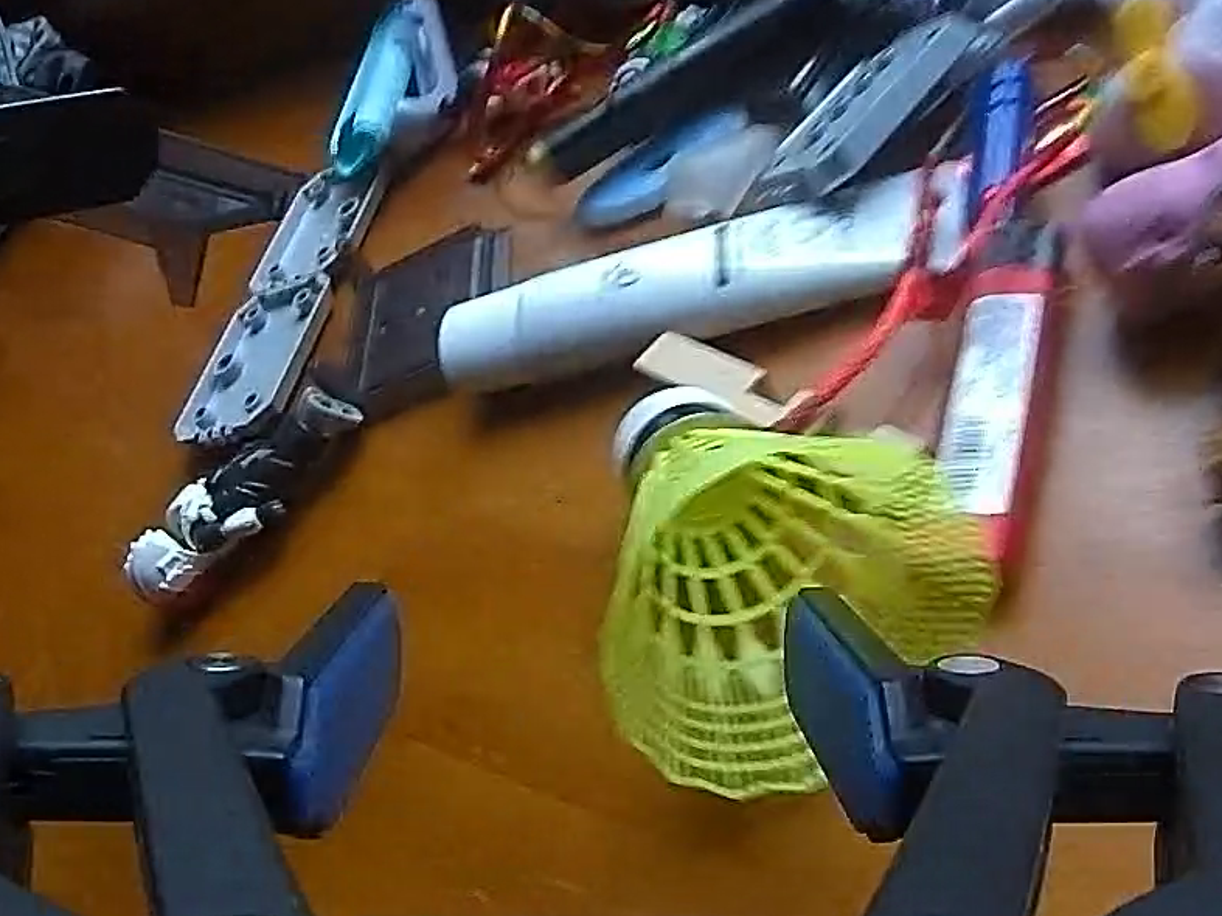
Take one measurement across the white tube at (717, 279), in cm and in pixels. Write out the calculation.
True size ≈ 11.9 cm
Edge pixels: (439, 358), (912, 225)
Size in pixels = √((912 - 439)² + (358 - 225)²) = 491 px
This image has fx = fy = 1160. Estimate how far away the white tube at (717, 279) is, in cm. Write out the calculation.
Distance from the camera = focal length × true size / size in pixels = 1160 × 11.9 / 491 = 28.1 cm
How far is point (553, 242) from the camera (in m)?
0.34
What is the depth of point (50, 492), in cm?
40.3
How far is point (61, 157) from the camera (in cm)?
16.3
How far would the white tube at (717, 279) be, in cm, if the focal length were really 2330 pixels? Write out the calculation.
Distance from the camera = focal length × true size / size in pixels = 2330 × 11.9 / 491 = 56.5 cm
